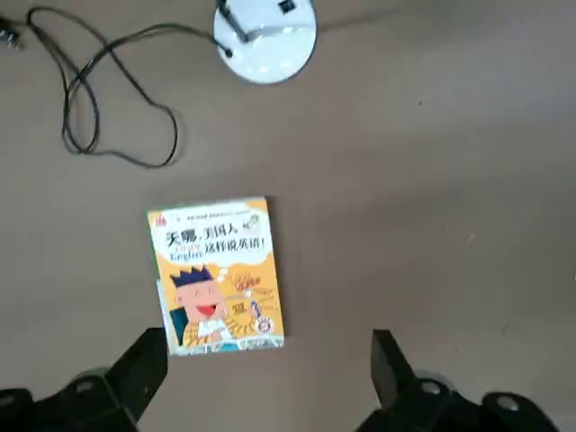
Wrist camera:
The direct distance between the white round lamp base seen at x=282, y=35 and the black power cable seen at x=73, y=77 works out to 0.308 metres.
